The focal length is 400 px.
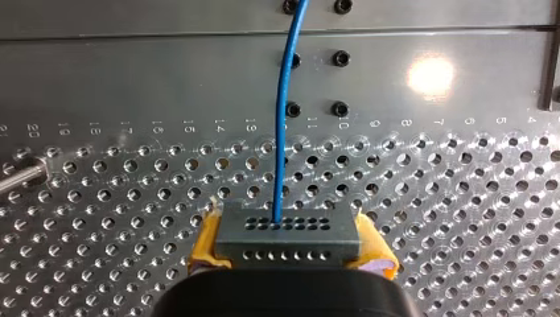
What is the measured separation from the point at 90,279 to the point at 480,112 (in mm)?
289

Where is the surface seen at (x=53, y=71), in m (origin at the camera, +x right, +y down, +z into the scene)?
(-0.141, -0.060, 0.246)

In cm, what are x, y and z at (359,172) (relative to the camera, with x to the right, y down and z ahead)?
(5.2, 0.2, 26.7)

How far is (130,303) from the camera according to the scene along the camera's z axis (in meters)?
0.291

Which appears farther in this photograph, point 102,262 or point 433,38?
point 102,262

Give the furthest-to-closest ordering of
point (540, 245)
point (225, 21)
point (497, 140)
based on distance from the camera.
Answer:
point (540, 245), point (497, 140), point (225, 21)

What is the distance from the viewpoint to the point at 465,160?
26.7 cm

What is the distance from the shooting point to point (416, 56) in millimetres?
245

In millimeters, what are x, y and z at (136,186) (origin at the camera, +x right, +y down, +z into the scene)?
(-97, 12, 267)

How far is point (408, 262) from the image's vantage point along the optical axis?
283 mm

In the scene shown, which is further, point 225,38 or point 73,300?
point 73,300

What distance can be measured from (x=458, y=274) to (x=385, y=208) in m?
0.075

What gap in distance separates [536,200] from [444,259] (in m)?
0.073

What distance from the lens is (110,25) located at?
0.785 ft

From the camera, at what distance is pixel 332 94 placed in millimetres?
251

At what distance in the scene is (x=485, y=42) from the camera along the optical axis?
9.56 inches

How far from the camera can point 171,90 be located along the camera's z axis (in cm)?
25.0

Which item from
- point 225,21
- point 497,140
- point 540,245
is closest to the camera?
point 225,21

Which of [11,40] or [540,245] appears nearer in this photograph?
[11,40]

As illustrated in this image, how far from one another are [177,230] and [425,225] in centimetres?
17.2

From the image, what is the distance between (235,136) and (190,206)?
5.8cm

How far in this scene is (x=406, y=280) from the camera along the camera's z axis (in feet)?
0.940

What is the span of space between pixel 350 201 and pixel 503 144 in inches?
4.15
